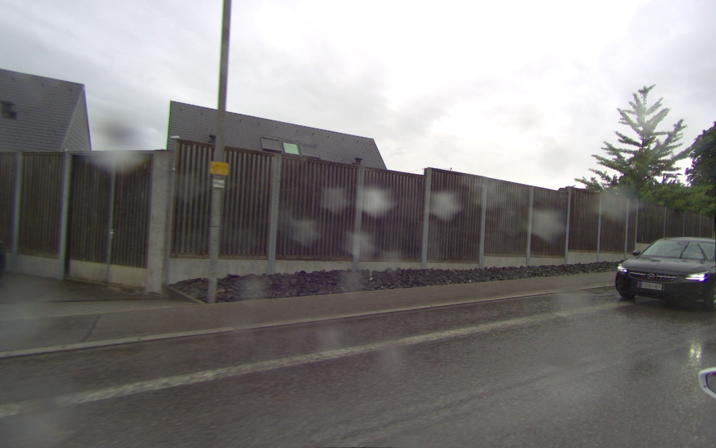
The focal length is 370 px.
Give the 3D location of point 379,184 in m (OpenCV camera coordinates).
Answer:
(0.53, -1.13, 10.36)

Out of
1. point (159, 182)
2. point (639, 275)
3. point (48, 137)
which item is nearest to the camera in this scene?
point (159, 182)

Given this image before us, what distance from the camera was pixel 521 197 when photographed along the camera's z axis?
43.4 ft

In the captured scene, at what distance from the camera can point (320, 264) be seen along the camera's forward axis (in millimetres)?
9549

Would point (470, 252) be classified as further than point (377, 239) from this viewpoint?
Yes

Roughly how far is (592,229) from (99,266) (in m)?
17.7

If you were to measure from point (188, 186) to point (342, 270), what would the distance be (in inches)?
167

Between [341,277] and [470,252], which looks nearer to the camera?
[341,277]

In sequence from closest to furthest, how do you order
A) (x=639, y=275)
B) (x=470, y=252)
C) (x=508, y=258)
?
1. (x=639, y=275)
2. (x=470, y=252)
3. (x=508, y=258)

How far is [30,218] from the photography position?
30.0 ft

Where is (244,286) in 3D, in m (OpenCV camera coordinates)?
(-2.34, 1.17, 7.41)

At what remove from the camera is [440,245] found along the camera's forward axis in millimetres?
11353

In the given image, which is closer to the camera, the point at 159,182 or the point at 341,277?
the point at 159,182

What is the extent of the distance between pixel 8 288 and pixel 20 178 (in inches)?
124

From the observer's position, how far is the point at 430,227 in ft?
36.7

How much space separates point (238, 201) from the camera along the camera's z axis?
338 inches

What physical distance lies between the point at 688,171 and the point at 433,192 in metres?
73.6

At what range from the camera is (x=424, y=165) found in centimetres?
1110

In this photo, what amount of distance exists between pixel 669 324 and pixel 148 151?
38.7 ft

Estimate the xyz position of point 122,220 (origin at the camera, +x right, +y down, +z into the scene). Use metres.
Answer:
(-5.34, -0.14, 8.22)

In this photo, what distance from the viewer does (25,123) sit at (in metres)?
19.2

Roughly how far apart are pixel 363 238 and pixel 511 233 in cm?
595

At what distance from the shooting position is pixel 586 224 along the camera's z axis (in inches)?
612
